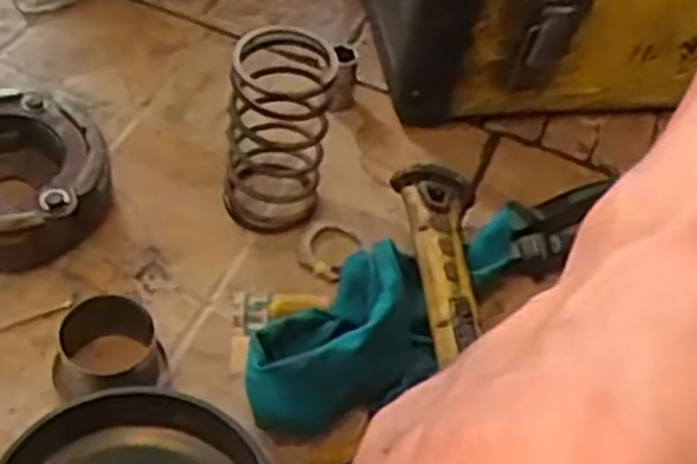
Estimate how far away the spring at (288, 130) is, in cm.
49.7
